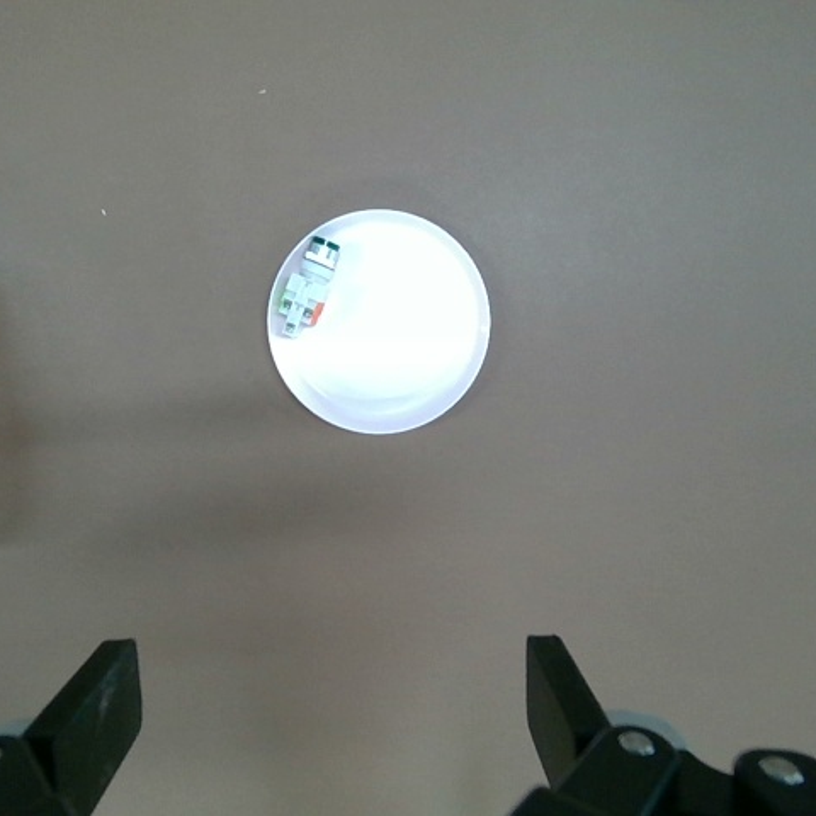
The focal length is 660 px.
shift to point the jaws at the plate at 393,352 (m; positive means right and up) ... (+0.029, +0.062)
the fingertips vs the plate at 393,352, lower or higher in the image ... lower
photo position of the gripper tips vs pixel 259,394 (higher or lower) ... lower
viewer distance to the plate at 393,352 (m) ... 0.565
